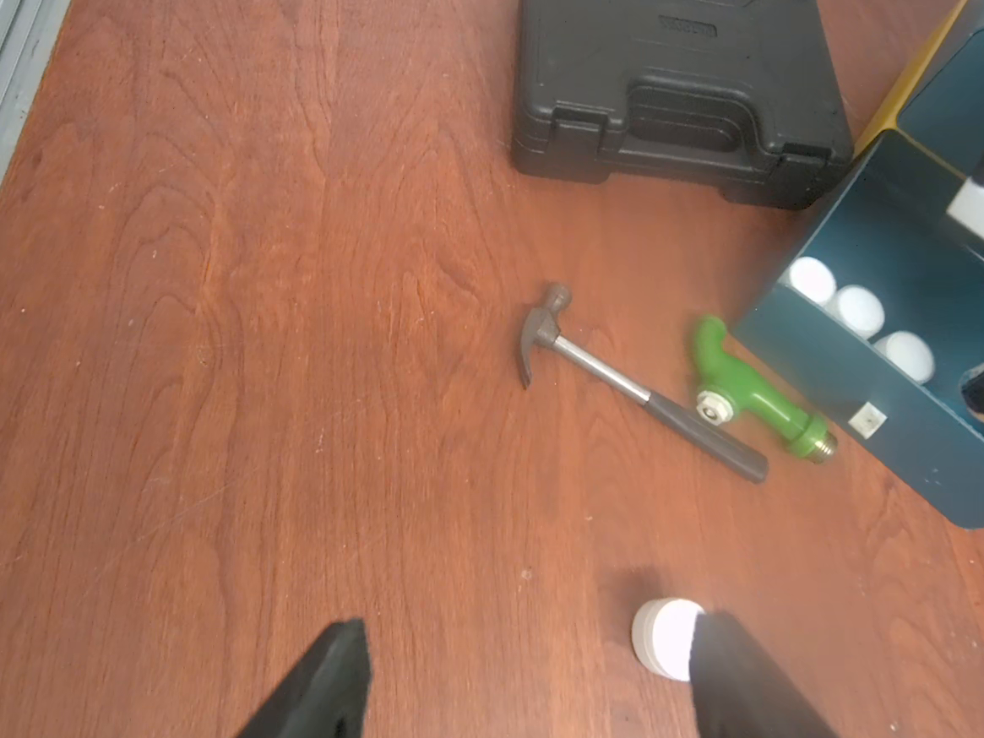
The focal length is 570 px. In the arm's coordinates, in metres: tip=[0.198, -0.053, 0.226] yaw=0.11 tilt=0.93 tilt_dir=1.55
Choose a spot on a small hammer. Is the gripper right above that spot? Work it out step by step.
Small hammer: at (539, 333)
Spot straight below the gripper: (467, 614)
Gap right in the picture ≈ 0.036 m
Gap up in the picture ≈ 0.144 m
Picture right, in the arm's axes = (cos(yaw), sin(yaw)) = (cos(0.11), sin(0.11)) = (0.994, 0.110)
Picture up, in the arm's axes = (-sin(yaw), cos(yaw)) = (-0.110, 0.994)
Move = gap right · picture right + gap up · picture up = 0.036 · (0.994, 0.110) + 0.144 · (-0.110, 0.994) = (0.020, 0.147) m
New position = tip + move = (0.198, -0.053) + (0.020, 0.147) = (0.218, 0.094) m
Length of the move = √(0.020² + 0.147²) = 0.148 m
Lined up (within 0.02 m)? 0.148 ≥ 0.02, so no
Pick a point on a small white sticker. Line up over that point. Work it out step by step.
Small white sticker: at (865, 421)
Spot straight below the gripper: (467, 614)
Gap right in the picture ≈ 0.237 m
Gap up in the picture ≈ 0.097 m
Picture right, in the arm's axes = (cos(yaw), sin(yaw)) = (cos(0.11), sin(0.11)) = (0.994, 0.110)
Picture up, in the arm's axes = (-sin(yaw), cos(yaw)) = (-0.110, 0.994)
Move = gap right · picture right + gap up · picture up = 0.237 · (0.994, 0.110) + 0.097 · (-0.110, 0.994) = (0.225, 0.122) m
New position = tip + move = (0.198, -0.053) + (0.225, 0.122) = (0.423, 0.069) m
Length of the move = √(0.225² + 0.122²) = 0.256 m
Lined up to begin with (within 0.02 m)? 0.256 ≥ 0.02, so no
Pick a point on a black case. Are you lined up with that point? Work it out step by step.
Black case: at (674, 52)
Spot straight below the gripper: (467, 614)
Gap right in the picture ≈ 0.122 m
Gap up in the picture ≈ 0.321 m
Picture right, in the arm's axes = (cos(yaw), sin(yaw)) = (cos(0.11), sin(0.11)) = (0.994, 0.110)
Picture up, in the arm's axes = (-sin(yaw), cos(yaw)) = (-0.110, 0.994)
Move = gap right · picture right + gap up · picture up = 0.122 · (0.994, 0.110) + 0.321 · (-0.110, 0.994) = (0.086, 0.332) m
New position = tip + move = (0.198, -0.053) + (0.086, 0.332) = (0.284, 0.279) m
Length of the move = √(0.086² + 0.332²) = 0.343 m
Lined up (within 0.02 m)? 0.343 ≥ 0.02, so no
